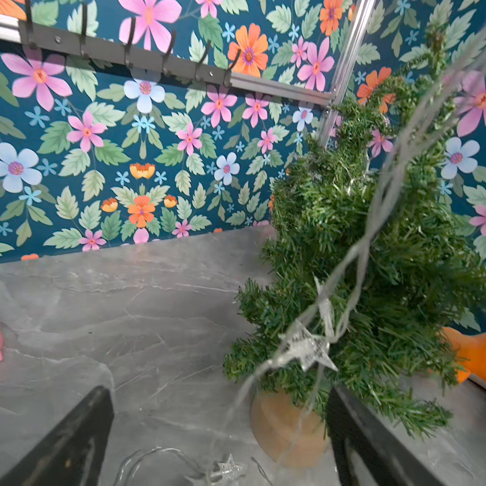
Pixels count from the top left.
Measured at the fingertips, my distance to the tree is 0.208 m.
